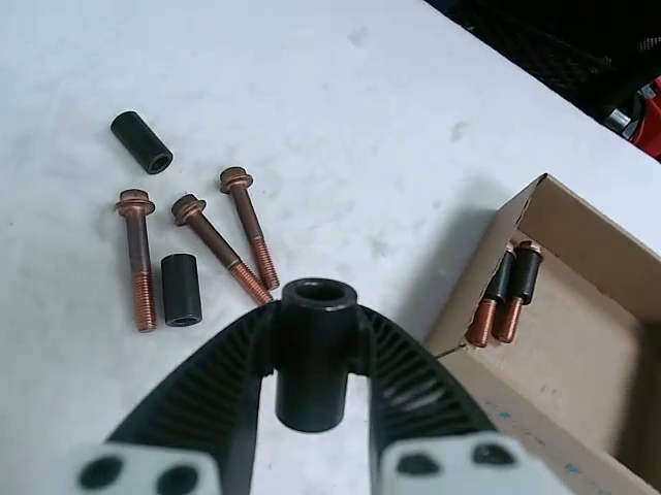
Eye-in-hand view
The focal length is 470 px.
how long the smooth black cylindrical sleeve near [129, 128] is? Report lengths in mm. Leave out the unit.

36

